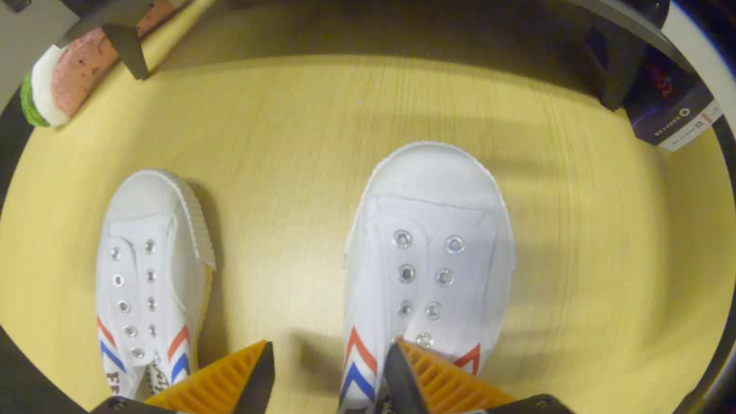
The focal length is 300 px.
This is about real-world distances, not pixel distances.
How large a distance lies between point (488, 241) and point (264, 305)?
0.139 metres

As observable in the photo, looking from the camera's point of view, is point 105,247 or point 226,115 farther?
point 226,115

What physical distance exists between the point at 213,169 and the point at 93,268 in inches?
6.33

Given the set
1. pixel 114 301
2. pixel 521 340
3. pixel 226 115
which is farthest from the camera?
pixel 226 115

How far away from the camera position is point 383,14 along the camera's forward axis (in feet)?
0.773

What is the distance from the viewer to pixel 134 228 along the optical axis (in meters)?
0.135

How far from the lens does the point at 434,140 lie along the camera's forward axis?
0.641 ft

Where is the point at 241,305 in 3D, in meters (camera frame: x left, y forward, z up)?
(0.081, 0.169, -0.072)

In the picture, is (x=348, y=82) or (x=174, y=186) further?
(x=348, y=82)

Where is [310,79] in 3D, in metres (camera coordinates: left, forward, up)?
(0.043, 0.214, 0.117)

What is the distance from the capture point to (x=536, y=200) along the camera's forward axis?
18.1 cm

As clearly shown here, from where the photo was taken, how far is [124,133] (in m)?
0.211

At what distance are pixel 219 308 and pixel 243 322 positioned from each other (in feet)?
0.067

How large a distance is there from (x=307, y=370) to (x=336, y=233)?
10.1 centimetres

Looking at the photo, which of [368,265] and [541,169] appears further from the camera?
[541,169]

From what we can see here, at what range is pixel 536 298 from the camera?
0.163 metres

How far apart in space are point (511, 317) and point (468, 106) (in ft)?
0.550

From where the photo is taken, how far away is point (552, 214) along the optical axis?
17.8 cm

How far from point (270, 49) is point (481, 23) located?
0.210 meters

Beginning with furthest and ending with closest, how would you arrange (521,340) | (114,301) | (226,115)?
(226,115) → (521,340) → (114,301)

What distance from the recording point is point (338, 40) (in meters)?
0.226

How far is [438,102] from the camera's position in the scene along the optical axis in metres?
0.204

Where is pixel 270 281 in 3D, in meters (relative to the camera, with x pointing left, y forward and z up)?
(0.061, 0.173, -0.053)
